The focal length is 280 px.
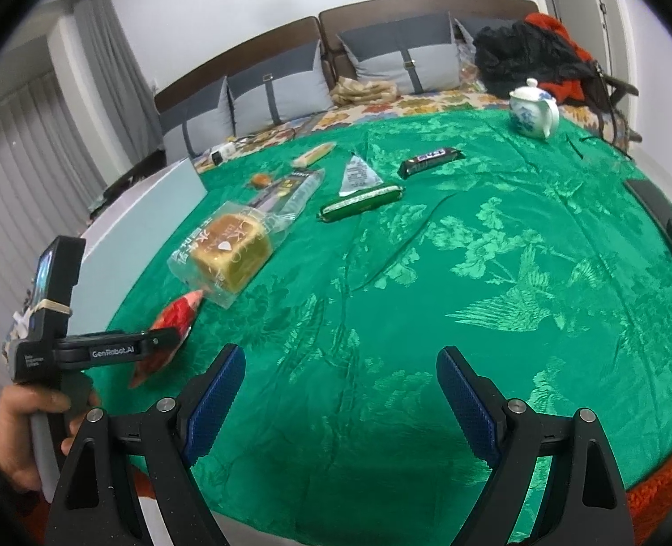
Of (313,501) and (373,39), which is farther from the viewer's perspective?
(373,39)

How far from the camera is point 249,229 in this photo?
27.0cm

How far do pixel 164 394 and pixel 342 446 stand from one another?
17.8cm

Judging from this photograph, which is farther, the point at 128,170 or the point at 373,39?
the point at 128,170

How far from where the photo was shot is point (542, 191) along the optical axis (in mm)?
248

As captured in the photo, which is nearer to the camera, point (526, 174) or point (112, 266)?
point (526, 174)

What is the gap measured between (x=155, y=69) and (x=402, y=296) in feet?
7.50

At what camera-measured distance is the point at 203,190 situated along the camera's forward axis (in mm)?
548

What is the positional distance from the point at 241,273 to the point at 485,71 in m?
1.26

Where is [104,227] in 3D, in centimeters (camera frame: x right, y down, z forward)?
(-61.3, -12.0, 53.6)

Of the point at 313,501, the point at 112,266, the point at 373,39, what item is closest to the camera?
the point at 313,501

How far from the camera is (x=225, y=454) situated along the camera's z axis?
0.15m

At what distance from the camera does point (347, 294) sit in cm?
23.2

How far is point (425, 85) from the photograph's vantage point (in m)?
1.04

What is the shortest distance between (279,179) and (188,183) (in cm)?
22.5

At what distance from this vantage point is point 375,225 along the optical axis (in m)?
0.29

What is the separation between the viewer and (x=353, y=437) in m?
0.15

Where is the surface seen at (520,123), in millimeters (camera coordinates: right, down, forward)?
(322, -261, 352)

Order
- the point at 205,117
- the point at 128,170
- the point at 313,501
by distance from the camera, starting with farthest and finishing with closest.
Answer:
the point at 128,170 > the point at 205,117 > the point at 313,501

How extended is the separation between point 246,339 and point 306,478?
0.13 metres

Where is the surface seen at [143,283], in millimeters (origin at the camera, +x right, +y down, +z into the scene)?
(-313, 17, 369)

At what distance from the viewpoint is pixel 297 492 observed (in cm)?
12.8

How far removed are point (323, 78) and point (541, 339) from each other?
4.806ft
